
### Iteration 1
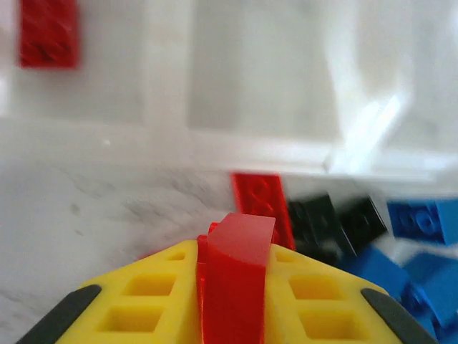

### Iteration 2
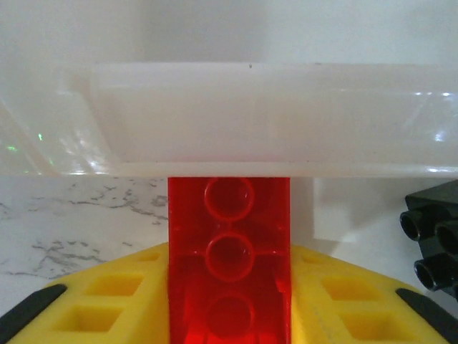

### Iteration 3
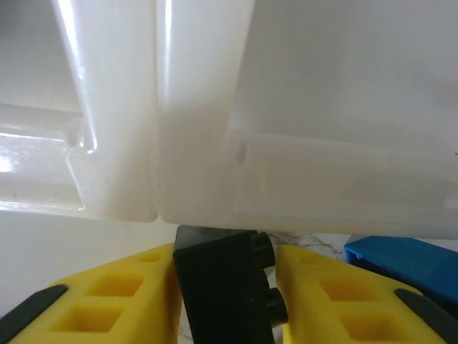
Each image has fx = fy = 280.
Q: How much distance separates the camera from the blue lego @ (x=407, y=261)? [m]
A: 0.082
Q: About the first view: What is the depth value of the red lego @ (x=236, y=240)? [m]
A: 0.085
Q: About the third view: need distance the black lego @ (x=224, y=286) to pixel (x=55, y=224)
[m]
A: 0.060
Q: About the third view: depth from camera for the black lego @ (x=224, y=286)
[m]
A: 0.069
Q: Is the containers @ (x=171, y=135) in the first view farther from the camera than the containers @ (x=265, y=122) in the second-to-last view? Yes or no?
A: Yes
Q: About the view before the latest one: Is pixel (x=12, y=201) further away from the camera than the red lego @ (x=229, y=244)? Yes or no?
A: Yes
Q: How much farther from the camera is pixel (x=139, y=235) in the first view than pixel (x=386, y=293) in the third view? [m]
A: 0.133
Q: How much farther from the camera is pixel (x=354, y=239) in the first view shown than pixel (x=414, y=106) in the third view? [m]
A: 0.093
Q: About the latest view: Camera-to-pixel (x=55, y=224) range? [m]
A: 0.090
